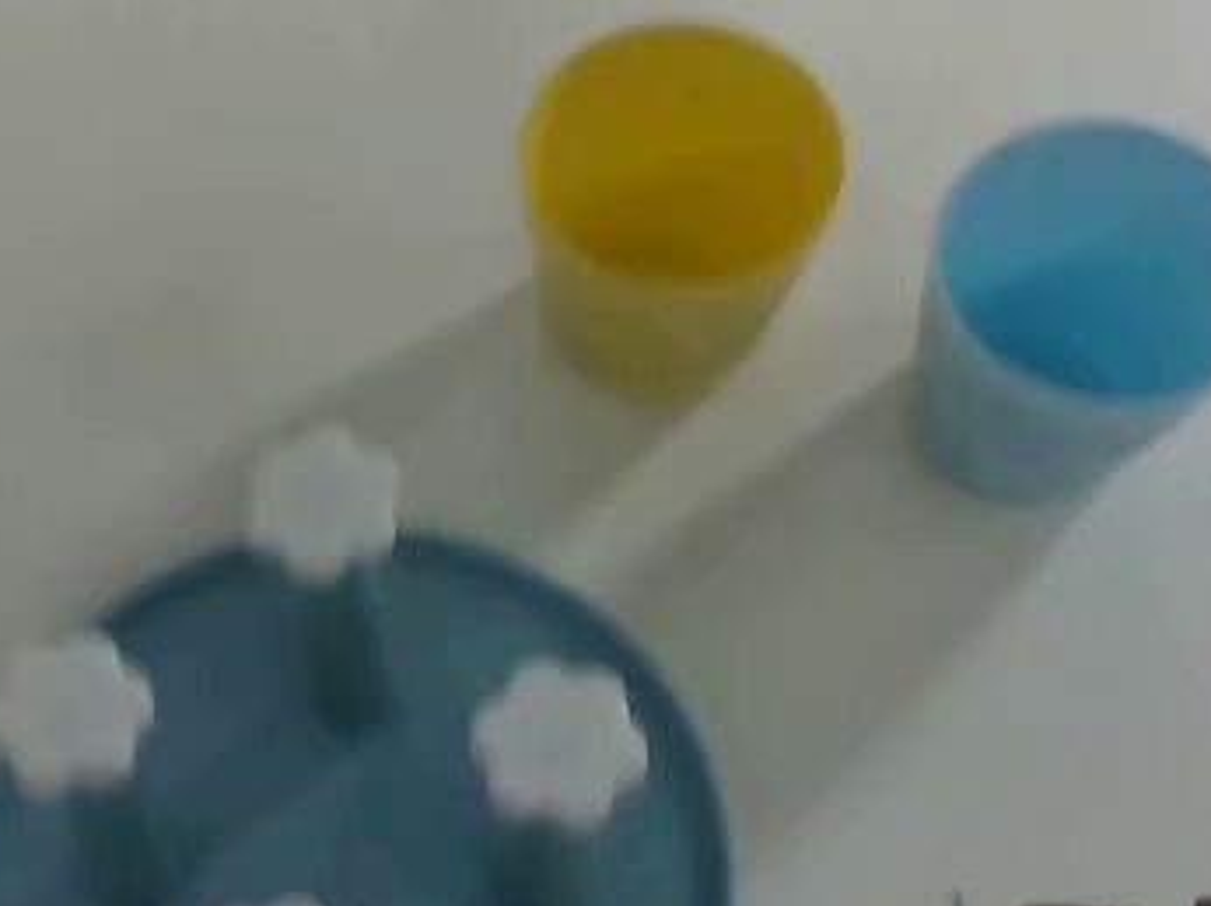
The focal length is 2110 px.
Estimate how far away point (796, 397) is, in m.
0.578
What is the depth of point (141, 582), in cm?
57.1
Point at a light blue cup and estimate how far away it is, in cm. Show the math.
Location: (1100, 288)
Opposite edges: (962, 179), (1174, 422)
Size in the image = sqrt((1174 - 962)**2 + (422 - 179)**2) = 322 px
Physical size ~ 7.7 cm
Distance from the camera = focal length * physical size / size in the image = 2110 * 7.7 / 322 = 50.5 cm
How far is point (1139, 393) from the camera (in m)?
0.536
